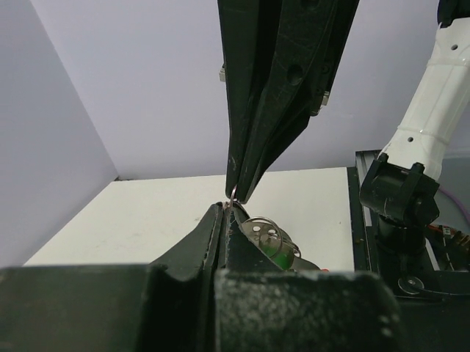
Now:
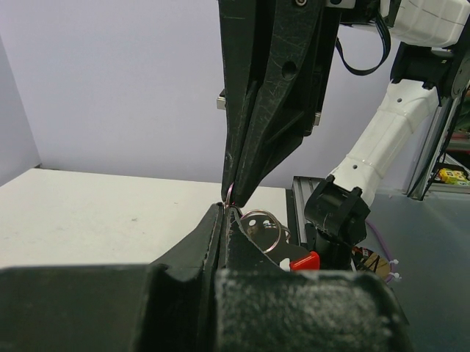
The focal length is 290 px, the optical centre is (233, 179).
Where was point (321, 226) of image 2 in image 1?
[382, 212]
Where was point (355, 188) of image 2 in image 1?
[415, 164]
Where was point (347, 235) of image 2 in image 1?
[415, 218]
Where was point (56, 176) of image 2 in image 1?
[130, 186]
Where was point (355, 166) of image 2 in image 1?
[410, 139]
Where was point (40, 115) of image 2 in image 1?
[109, 134]
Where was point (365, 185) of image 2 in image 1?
[426, 158]
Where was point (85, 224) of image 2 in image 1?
[156, 227]
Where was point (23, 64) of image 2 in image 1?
[88, 94]
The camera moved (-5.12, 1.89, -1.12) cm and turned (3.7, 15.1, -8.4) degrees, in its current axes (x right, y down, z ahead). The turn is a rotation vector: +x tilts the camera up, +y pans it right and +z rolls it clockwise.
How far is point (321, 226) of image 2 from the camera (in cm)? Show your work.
Same point in image 1: (382, 212)
Lens distortion: small
Without the rotation = (382, 212) rotated by (-3.7, -15.1, 8.4) degrees = (289, 242)
Shift in x = 289 - 321 = -32 px
Pixels from centre = 289 - 233 = 56 px
Depth = (focal length * move right - pixels from centre * move ahead) / shift = (290 * (-5.12) - 56 * (-1.12)) / (-32) = (-1484.8 - (-62.72)) / (-32) = -1422.08 / (-32) = 44.4 cm
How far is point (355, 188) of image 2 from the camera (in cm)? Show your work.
Same point in image 1: (415, 164)
Lens distortion: small
Without the rotation = (415, 164) rotated by (-3.7, -15.1, 8.4) degrees = (321, 202)
Shift in x = 321 - 355 = -34 px
Pixels from centre = 321 - 233 = 88 px
Depth = (focal length * move right - pixels from centre * move ahead) / shift = (290 * (-5.12) - 88 * (-1.12)) / (-34) = (-1484.8 - (-98.56)) / (-34) = -1386.24 / (-34) = 40.8 cm
